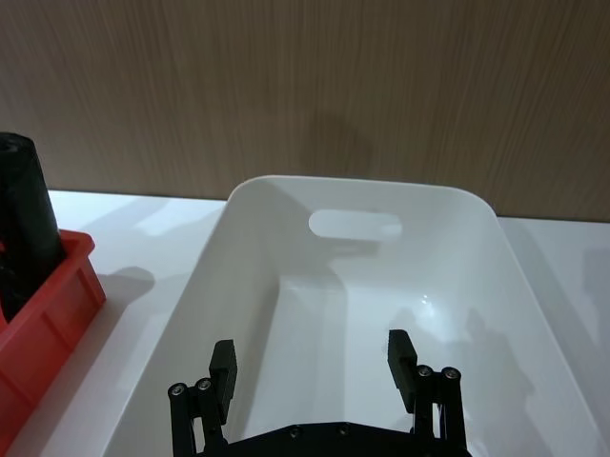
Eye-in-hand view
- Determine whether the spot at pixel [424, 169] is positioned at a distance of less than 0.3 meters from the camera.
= No
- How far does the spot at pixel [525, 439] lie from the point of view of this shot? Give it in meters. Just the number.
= 0.211
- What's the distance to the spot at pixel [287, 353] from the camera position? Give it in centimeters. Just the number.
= 31.7
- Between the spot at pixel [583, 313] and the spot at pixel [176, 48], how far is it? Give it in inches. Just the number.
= 19.0
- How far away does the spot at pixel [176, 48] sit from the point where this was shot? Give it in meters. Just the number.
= 0.379
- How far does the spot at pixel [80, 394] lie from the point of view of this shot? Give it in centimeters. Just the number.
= 29.0
